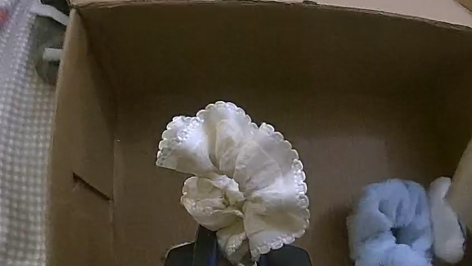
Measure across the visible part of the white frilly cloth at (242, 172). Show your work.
Physical size ~ 3.3 cm
Edges: (190, 215), (284, 139)
Size in pixels = sqrt((284 - 190)**2 + (215 - 139)**2) = 121 px
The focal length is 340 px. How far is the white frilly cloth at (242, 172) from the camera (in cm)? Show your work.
Depth = focal length * physical size / size in pixels = 340 * 3.3 / 121 = 9.3 cm
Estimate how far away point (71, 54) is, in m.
0.15
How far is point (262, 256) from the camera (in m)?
0.09
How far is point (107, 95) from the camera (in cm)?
22.4
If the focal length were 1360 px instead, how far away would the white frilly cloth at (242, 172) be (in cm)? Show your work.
Depth = focal length * physical size / size in pixels = 1360 * 3.3 / 121 = 37.1 cm
